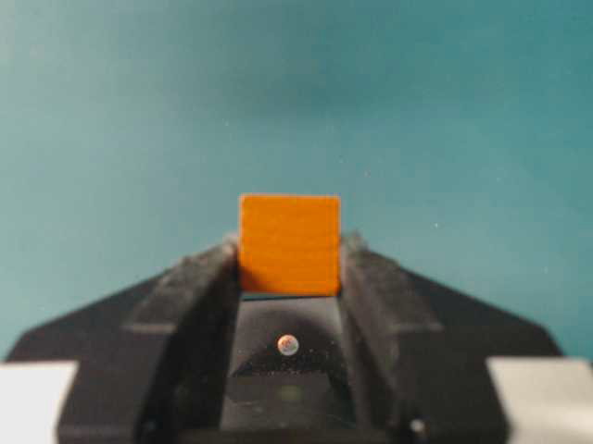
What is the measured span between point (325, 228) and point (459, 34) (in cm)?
21.7

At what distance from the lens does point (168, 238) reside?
0.315 metres

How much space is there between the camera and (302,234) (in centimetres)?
15.0

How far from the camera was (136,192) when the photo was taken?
31.5cm

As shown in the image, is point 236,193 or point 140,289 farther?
point 236,193

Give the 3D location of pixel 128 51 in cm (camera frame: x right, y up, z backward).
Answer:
(-8.6, 9.4, -31.5)

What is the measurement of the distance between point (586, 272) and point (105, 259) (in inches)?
10.09

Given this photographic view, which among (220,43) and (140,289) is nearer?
(140,289)

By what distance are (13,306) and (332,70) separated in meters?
0.207

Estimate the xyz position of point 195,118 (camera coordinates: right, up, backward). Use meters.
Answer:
(-0.051, 0.059, -0.316)

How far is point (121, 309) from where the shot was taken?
0.326 feet

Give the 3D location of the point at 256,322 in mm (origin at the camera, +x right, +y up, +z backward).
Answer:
(-18, -45, -296)

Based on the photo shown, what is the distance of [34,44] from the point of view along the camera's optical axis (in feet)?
1.029

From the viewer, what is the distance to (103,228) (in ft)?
1.030

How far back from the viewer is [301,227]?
15.0cm

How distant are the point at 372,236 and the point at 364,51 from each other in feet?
0.323

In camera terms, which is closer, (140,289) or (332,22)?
(140,289)

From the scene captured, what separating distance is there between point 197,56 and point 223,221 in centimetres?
8.8

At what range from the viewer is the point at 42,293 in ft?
1.025

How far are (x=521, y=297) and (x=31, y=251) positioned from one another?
259mm

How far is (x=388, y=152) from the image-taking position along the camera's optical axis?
1.050 feet
